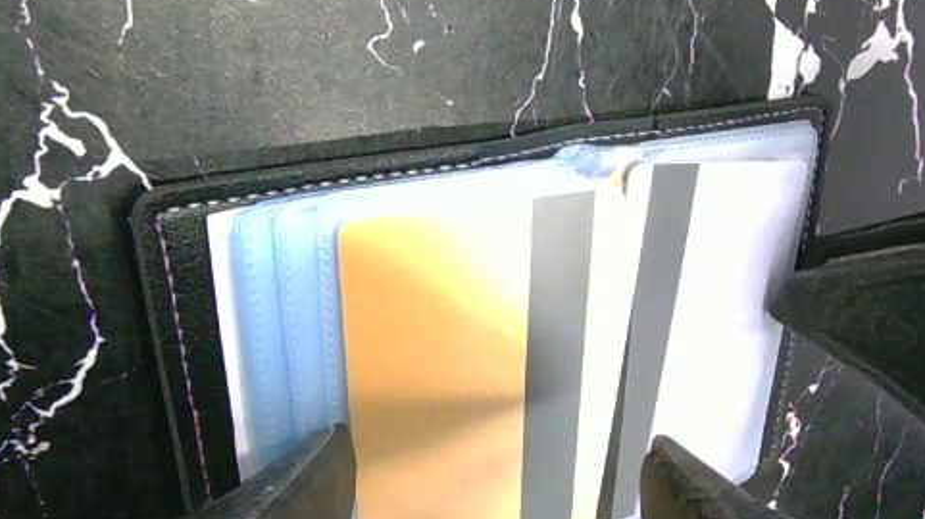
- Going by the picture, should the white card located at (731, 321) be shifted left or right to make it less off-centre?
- Left
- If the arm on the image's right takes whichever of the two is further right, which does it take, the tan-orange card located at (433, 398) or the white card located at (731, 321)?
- The white card
